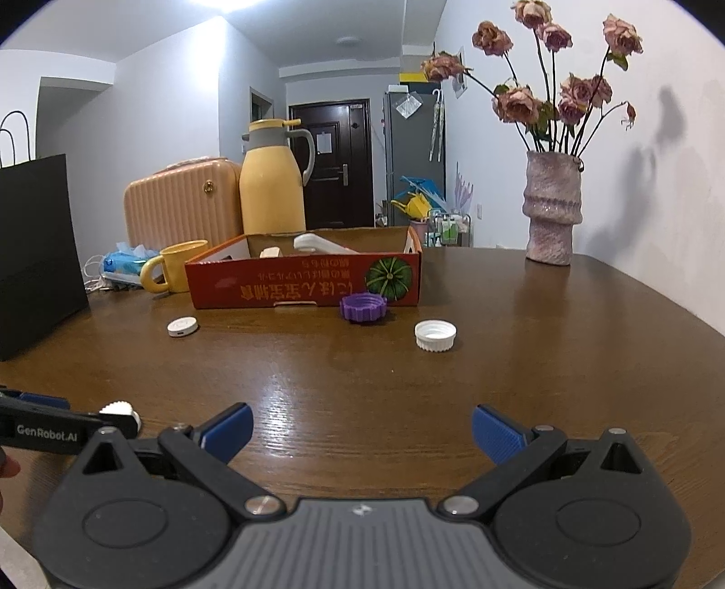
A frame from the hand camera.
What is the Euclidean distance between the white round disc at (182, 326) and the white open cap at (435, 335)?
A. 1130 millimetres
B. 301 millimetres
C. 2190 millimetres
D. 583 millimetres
B.

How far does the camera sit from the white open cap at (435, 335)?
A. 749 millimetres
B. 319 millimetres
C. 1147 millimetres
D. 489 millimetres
B.

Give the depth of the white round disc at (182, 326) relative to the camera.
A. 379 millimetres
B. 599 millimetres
A.

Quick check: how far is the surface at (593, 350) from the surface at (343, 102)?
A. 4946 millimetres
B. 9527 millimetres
A.

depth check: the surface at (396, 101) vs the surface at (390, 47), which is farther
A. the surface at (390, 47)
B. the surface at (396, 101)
A.

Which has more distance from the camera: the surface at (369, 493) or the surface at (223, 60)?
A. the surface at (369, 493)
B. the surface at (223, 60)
B.

